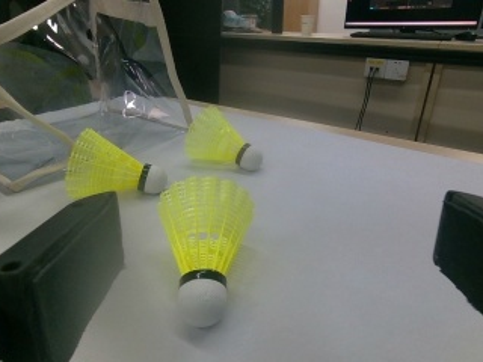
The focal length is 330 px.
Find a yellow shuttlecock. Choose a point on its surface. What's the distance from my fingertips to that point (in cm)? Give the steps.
Where the fingertips would meet: pixel (274, 199), depth ~ 11.2 cm
Yellow shuttlecock: pixel (206, 207), depth ~ 20.3 cm
Forward = object depth - fingertip depth = 20.3 - 11.2 = 9.1 cm
Right of the fingertips ~ -3.5 cm
Down from the fingertips ~ 1.0 cm
Total distance = sqrt(forward**2 + right**2 + down**2) = sqrt(9.1**2 + (-3.5)**2 + 1.0**2) = 9.8 cm
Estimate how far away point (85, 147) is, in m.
0.285
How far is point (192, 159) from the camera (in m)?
0.386
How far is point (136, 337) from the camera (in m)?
0.171
